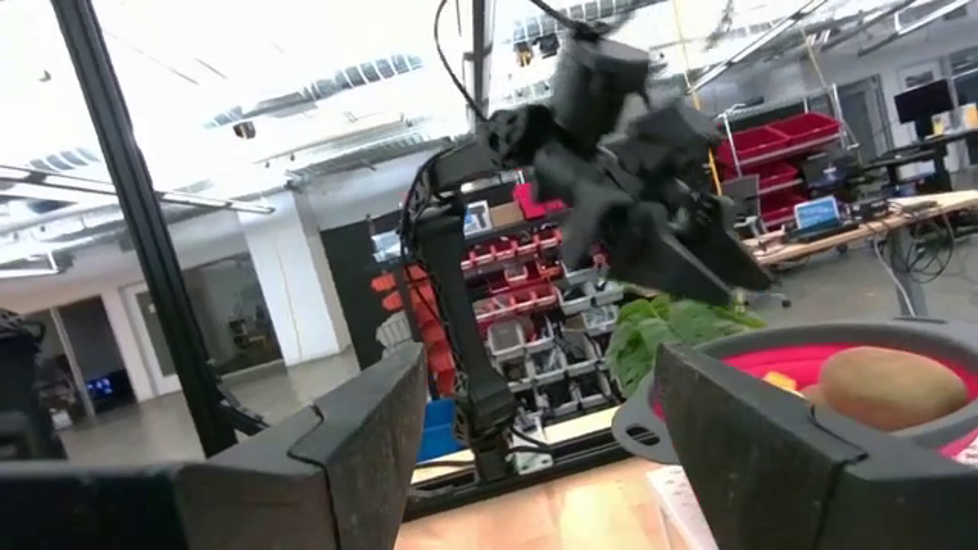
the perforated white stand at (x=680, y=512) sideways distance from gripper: 12.1 cm right
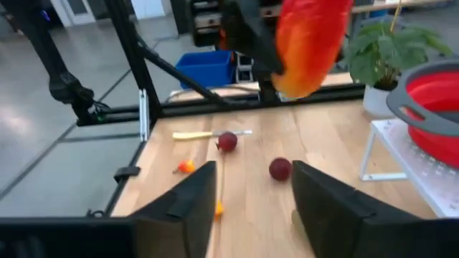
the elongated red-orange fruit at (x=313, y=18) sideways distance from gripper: 4.7 cm right
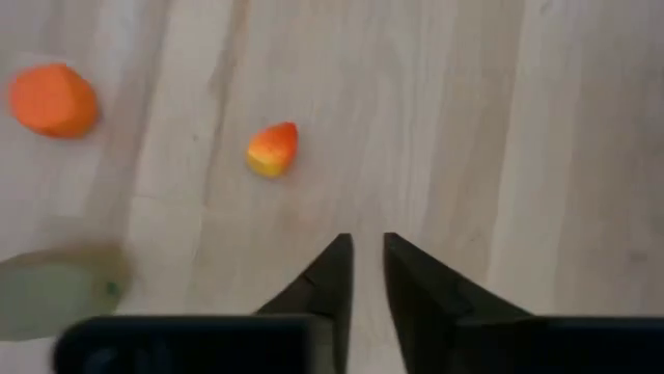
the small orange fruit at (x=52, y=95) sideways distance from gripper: 16.8 cm left
